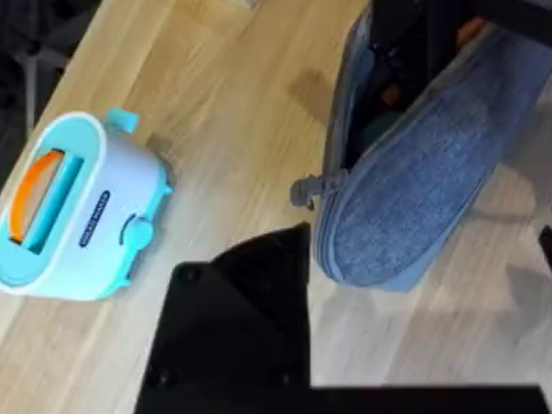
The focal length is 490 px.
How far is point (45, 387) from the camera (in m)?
0.423
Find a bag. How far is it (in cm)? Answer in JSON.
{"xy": [395, 200], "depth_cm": 27.1}
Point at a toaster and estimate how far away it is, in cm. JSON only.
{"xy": [73, 232], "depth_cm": 34.0}
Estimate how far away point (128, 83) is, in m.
0.476
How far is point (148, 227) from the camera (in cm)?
39.4
